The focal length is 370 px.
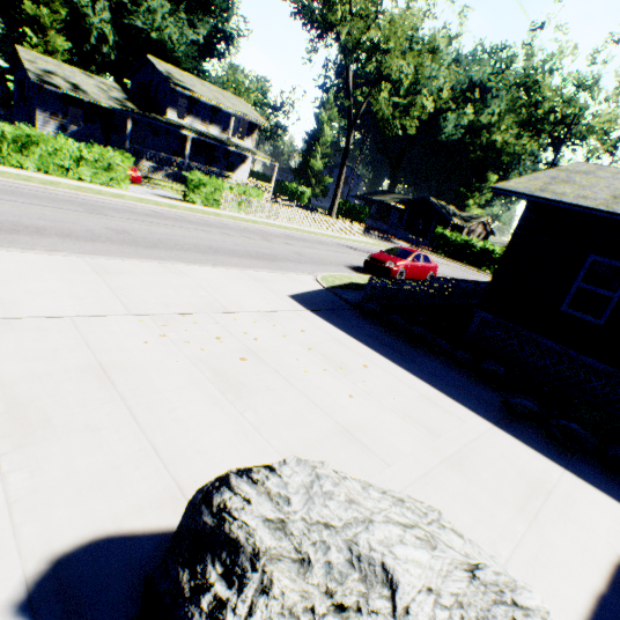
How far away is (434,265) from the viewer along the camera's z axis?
2015 centimetres

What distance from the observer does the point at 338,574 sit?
1978 millimetres

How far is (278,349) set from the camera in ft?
23.9

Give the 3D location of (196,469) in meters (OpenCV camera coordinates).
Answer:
(-1.22, 1.72, 3.90)

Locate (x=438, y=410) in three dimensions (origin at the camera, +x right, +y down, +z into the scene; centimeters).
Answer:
(241, 189, 675)

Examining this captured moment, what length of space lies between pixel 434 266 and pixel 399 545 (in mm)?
19375

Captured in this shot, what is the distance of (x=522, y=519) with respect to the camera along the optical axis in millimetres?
4509

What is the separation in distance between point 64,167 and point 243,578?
22426mm

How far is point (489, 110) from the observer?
6945 centimetres

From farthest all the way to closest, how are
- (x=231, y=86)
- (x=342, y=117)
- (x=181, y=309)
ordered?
(x=342, y=117) > (x=231, y=86) > (x=181, y=309)

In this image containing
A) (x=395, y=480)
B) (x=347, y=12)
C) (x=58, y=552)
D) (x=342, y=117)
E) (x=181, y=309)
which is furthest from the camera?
(x=342, y=117)

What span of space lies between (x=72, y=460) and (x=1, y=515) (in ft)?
2.28

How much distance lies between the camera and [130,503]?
332 cm

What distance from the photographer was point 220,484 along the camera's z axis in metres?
2.46

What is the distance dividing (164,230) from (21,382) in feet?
36.0

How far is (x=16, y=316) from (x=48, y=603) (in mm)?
4725

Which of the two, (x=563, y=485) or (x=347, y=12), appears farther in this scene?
(x=347, y=12)

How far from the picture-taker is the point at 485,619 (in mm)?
1887

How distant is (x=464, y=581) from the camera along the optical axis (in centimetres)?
208

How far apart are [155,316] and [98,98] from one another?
34176 mm

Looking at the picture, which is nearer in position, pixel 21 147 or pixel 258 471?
pixel 258 471

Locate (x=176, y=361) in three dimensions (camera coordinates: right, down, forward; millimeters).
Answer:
(-2099, 831, 5849)

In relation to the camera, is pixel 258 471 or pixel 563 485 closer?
pixel 258 471
